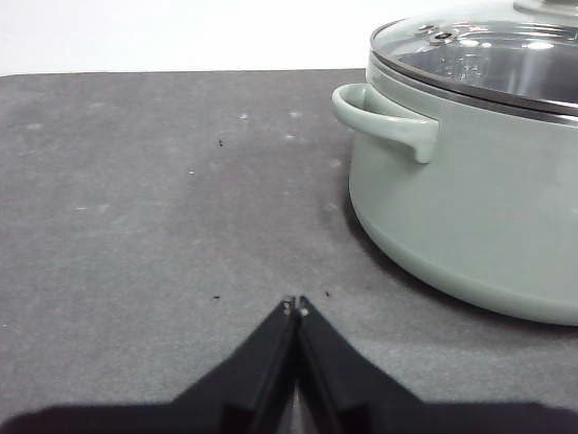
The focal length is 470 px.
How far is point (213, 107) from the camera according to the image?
601mm

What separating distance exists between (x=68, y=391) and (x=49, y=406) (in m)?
0.01

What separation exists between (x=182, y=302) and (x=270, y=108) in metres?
0.36

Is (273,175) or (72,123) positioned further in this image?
(72,123)

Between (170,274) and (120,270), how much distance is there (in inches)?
1.38

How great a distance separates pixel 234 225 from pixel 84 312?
127 mm

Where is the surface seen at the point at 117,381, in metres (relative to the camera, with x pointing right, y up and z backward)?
(-0.089, -0.086, -0.250)

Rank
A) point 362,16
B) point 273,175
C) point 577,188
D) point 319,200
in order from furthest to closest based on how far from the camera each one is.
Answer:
point 362,16 → point 273,175 → point 319,200 → point 577,188

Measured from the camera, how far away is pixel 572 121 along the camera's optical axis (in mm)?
210

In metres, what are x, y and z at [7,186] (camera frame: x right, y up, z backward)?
(-0.245, 0.026, -0.419)

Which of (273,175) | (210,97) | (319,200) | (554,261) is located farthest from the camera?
(210,97)

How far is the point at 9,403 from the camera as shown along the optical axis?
0.783 ft

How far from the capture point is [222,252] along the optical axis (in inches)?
13.55

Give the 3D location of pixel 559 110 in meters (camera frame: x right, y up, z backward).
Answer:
(0.121, 0.048, -0.212)

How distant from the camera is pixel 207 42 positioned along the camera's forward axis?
0.73 metres

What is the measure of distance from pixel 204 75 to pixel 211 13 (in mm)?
92

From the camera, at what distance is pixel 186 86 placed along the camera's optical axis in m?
0.67

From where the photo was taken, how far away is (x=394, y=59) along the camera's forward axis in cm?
27.4

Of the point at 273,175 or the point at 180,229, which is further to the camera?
the point at 273,175

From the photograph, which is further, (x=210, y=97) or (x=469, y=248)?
(x=210, y=97)

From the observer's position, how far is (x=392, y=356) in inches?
10.49

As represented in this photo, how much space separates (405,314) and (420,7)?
62.0 cm

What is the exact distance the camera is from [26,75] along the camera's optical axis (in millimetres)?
698
